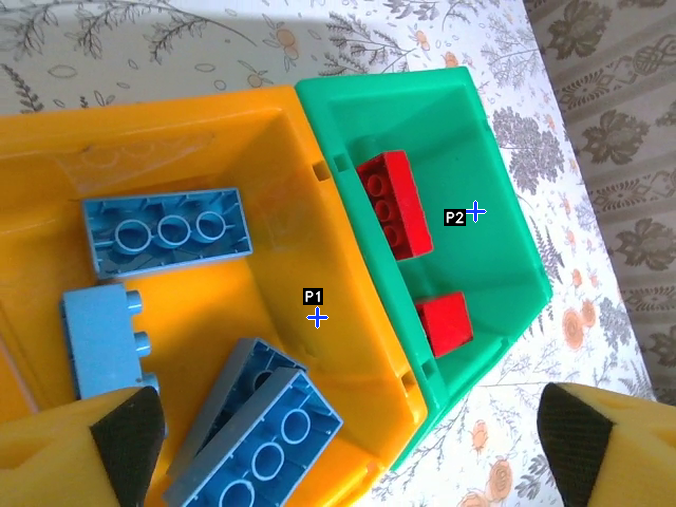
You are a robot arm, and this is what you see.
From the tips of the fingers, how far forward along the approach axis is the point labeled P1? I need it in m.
0.080 m
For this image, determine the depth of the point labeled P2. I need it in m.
0.243 m
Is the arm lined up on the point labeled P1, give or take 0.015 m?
no
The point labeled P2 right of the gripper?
yes
